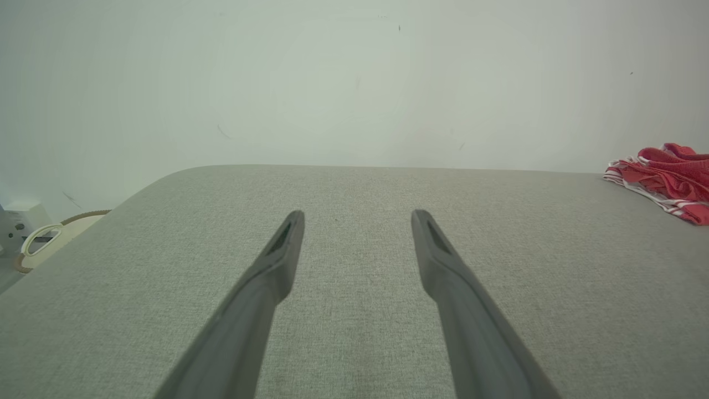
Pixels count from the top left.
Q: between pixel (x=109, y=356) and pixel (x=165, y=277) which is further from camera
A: pixel (x=165, y=277)
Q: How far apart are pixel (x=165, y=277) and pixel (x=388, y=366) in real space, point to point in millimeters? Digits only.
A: 202
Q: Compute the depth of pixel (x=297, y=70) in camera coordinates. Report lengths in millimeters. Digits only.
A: 550
